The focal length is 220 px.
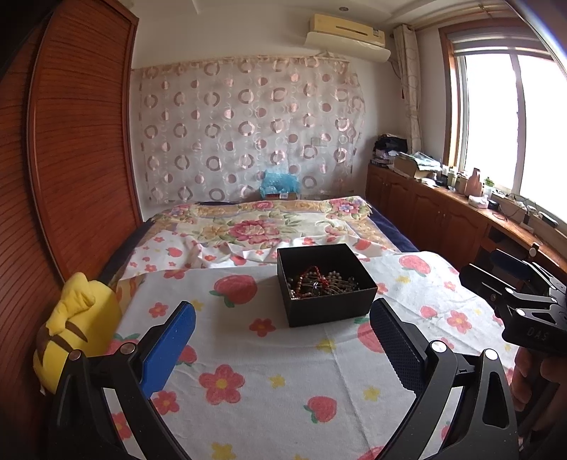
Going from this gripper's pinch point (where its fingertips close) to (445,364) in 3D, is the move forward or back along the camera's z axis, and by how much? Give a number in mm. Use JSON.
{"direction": "back", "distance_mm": 81}

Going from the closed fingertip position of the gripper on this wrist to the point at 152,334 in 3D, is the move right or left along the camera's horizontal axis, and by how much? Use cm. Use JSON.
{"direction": "left", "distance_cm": 5.5}

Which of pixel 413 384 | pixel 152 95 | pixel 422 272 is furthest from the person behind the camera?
pixel 152 95

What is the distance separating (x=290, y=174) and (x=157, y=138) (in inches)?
54.31

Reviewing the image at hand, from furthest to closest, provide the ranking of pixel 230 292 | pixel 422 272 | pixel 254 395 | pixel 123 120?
pixel 123 120, pixel 422 272, pixel 230 292, pixel 254 395

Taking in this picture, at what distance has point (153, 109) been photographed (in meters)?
1.53

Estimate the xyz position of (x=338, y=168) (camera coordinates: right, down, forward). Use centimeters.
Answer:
(56.1, -73.8, 208.9)

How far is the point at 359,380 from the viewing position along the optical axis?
0.21 m

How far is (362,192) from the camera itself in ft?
7.47

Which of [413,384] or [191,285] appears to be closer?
[413,384]

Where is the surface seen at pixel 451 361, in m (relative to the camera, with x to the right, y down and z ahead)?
(0.059, 0.042, 0.050)

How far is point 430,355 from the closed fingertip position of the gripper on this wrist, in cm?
9.1

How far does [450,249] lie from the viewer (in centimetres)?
118.4

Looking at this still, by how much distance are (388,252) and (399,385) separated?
2.109 ft

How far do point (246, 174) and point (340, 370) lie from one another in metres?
2.02

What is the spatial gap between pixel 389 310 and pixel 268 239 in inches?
39.24

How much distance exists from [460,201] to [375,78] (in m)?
1.61

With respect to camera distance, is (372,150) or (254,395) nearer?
(254,395)

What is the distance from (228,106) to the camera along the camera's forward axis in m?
1.68

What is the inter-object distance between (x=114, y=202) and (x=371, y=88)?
2439mm

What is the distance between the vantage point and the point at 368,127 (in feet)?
6.37

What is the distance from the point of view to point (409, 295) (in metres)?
0.34

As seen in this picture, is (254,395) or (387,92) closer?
(254,395)

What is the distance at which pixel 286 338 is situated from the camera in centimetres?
27.3

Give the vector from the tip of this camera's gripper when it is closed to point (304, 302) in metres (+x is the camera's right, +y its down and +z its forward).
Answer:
(0.027, 0.043, 0.135)

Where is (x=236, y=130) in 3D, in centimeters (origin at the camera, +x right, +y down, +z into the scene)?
(-43.1, -101.8, 180.5)

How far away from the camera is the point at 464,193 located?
47.82 inches
